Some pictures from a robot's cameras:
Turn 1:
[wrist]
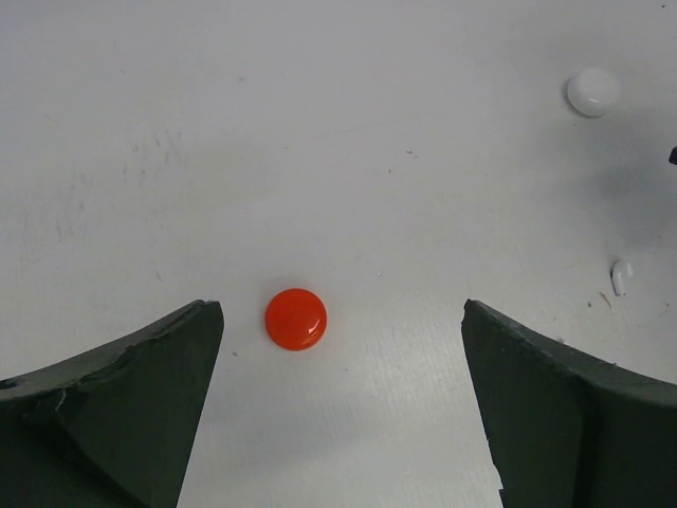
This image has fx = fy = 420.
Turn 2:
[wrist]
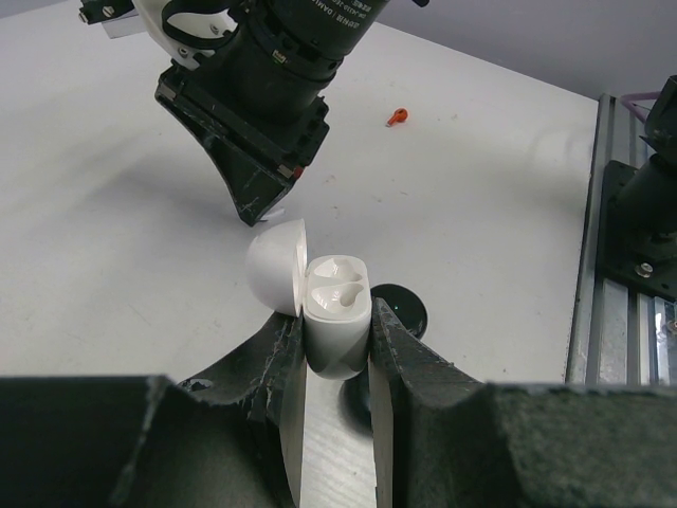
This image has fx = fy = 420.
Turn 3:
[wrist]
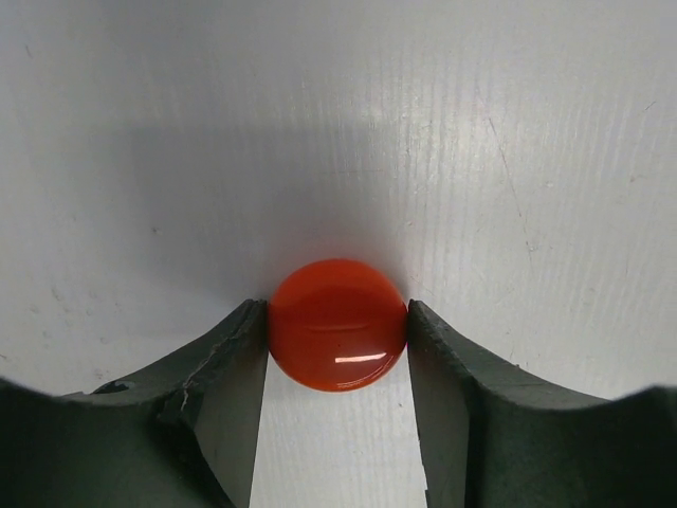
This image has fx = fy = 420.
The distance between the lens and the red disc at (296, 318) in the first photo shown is 32.4 centimeters.
